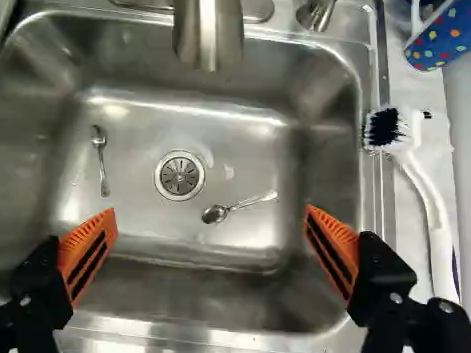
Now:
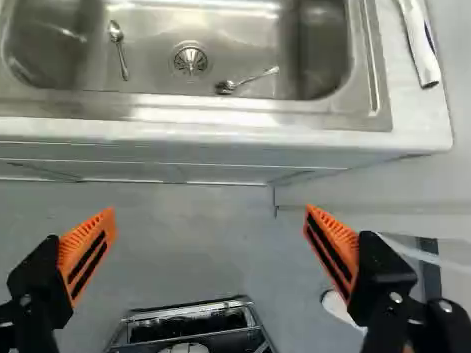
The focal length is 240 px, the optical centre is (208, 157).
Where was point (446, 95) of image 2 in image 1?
hidden
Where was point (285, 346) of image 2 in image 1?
out of view
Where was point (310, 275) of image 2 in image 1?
out of view
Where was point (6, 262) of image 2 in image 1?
out of view
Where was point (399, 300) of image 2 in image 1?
on the gripper
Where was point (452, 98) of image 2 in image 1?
out of view
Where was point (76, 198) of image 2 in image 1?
hidden
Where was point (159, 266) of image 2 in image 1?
hidden
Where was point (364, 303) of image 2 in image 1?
on the gripper
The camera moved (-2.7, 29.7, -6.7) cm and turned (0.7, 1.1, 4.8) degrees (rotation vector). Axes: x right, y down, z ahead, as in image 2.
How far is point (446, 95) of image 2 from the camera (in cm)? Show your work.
Same point in image 1: hidden, so can't triangulate
Depth ~ 38.2 cm
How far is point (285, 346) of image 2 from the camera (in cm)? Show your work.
Same point in image 1: out of view, so can't triangulate
Depth ~ 106.0 cm
